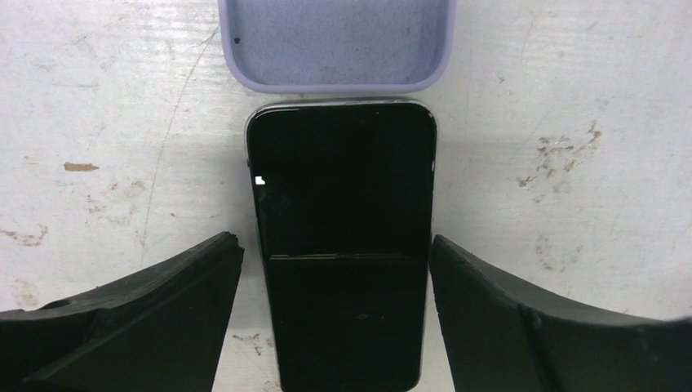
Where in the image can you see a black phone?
(341,245)

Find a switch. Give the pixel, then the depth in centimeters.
The camera can't see the switch from here.

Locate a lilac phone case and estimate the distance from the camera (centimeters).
(334,41), 12.2 cm

